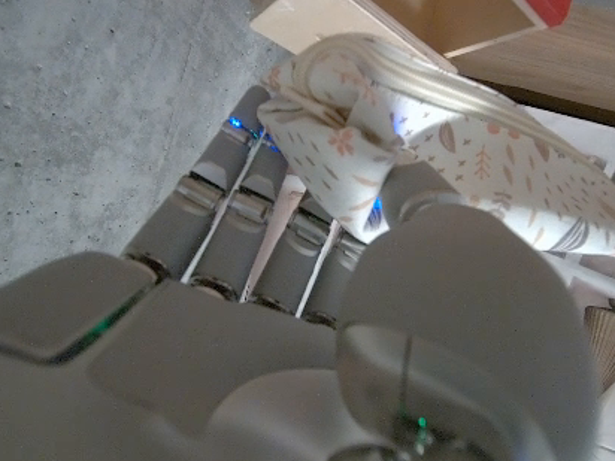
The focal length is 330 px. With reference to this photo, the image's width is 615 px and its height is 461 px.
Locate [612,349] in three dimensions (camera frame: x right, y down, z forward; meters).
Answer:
(0.432, 0.156, 0.448)

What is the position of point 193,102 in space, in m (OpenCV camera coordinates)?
(-0.179, -0.188, 0.530)

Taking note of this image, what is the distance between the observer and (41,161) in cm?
36.5

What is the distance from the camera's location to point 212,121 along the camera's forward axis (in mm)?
588

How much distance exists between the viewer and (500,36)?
8.52 inches

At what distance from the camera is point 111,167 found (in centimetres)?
44.3

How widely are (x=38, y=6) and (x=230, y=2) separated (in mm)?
286

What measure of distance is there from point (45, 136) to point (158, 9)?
0.198 meters

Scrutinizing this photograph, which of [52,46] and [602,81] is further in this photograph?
[602,81]

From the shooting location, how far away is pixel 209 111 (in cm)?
57.2

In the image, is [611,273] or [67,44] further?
[611,273]

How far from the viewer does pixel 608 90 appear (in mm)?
396

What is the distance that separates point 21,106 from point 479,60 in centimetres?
54.0

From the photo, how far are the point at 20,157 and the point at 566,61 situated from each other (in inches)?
23.99

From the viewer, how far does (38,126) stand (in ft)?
1.148

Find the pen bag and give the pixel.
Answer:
(488, 148)

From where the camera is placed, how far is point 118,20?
38.1 centimetres

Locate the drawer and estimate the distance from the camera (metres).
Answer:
(442, 0), 0.273 metres

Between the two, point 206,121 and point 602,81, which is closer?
point 602,81
